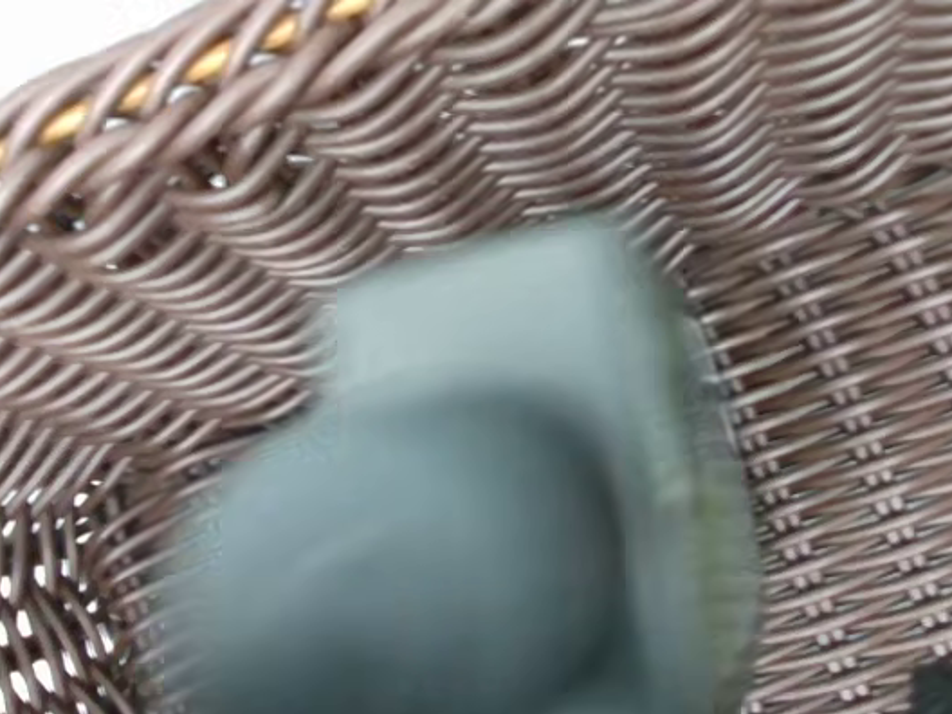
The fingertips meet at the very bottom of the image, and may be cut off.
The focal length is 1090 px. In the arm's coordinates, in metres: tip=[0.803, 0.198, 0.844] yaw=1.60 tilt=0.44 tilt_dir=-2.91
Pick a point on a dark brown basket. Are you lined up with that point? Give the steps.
Dark brown basket: at (886, 190)
Where the gripper would land: (639, 600)
Offset right in the image ≈ 0.049 m
Offset up in the image ≈ 0.080 m
Image right, in the arm's axes = (cos(yaw), sin(yaw)) = (cos(1.60), sin(1.60)) = (-0.029, 1.000)
Image up, in the arm's axes = (-sin(yaw), cos(yaw)) = (-1.000, -0.029)
Move = offset right · image right + offset up · image up = 0.049 · (-0.029, 1.000) + 0.080 · (-1.000, -0.029) = (-0.081, 0.047) m
Target = tip + move = (0.803, 0.198) + (-0.081, 0.047) = (0.722, 0.245) m
Length of the move = √((-0.081)² + 0.047²) = 0.094 m
Lined up (within 0.02 m)? 0.094 ≥ 0.02, so no
